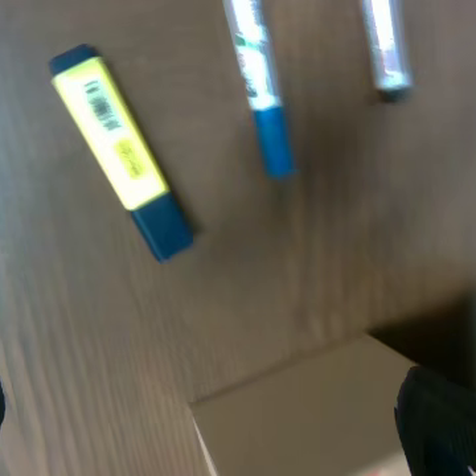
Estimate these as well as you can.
Reading the image from its right edge, does the yellow highlighter at [82, 81] come later than the blue marker at [253, 65]?
yes
Swiping on a touchscreen showing this image from the yellow highlighter at [82, 81] straight over to the blue marker at [253, 65], would the swipe go right or left?
right
With the camera's rightward direction counted as positive, is the sideways correction the gripper needs to line up with the blue cap at [270, 120] negative or positive?
positive
